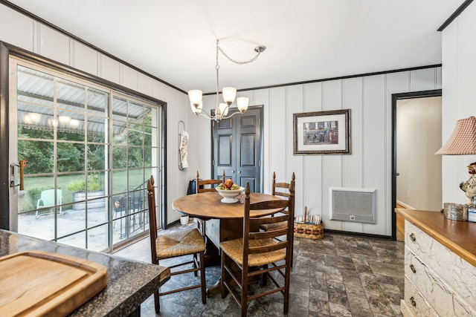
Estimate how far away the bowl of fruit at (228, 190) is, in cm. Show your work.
Opposite edges: (216, 190), (244, 190)
Physical span ≈ 30.0 cm
Span in the image = 244 - 216 = 28 px
Focal length ≈ 210 px
Distance from the camera = focal length · physical span / span in the image = 210 · 30.0 / 28 = 225.0 cm
